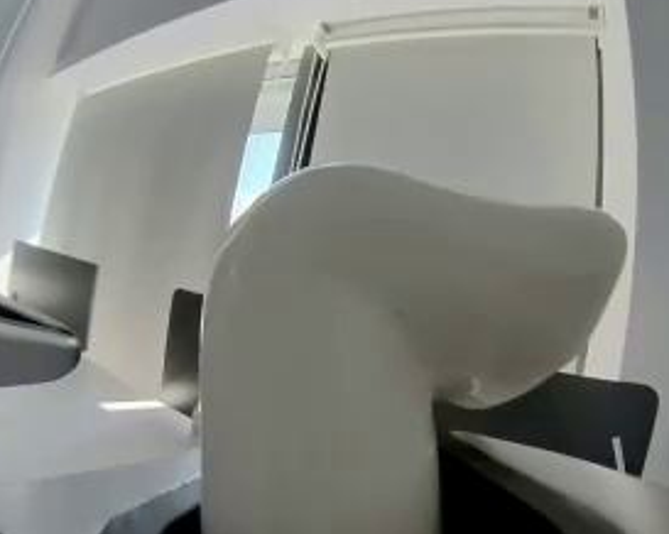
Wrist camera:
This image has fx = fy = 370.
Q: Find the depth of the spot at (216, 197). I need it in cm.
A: 99.1 cm, roughly.
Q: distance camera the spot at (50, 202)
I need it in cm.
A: 151.8 cm.
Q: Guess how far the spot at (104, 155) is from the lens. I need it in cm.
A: Estimated at 131.8 cm.
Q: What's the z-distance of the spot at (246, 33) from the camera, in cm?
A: About 99.8 cm from the camera.
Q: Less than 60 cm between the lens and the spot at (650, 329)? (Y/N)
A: Y
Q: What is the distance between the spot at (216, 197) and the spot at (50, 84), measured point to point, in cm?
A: It comes to 132.1 cm.
